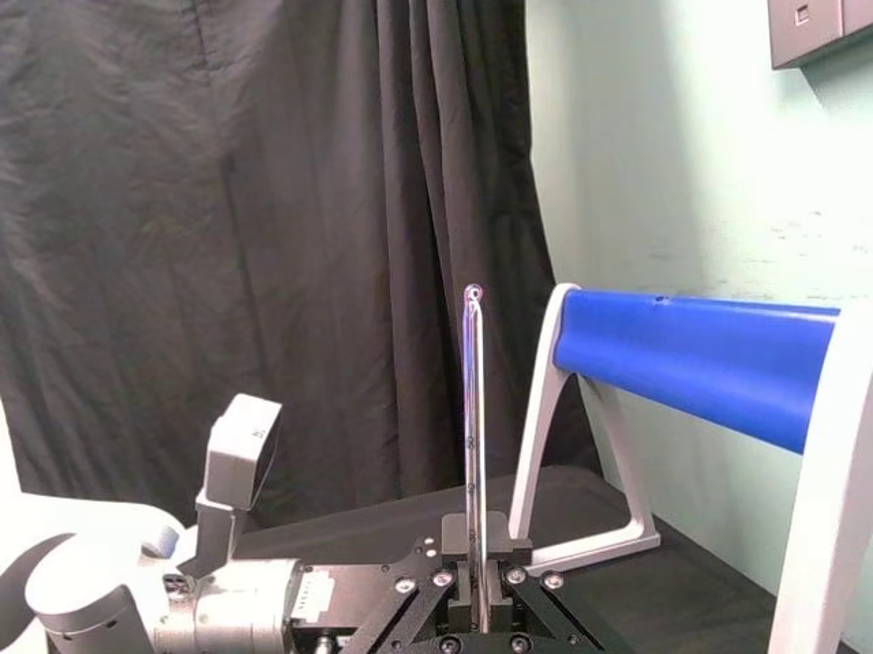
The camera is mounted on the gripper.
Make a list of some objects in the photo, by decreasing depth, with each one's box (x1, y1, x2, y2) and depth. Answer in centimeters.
1. black curtain: [0, 0, 554, 526]; 114.8 cm
2. blue and white rack: [510, 285, 873, 654]; 25.2 cm

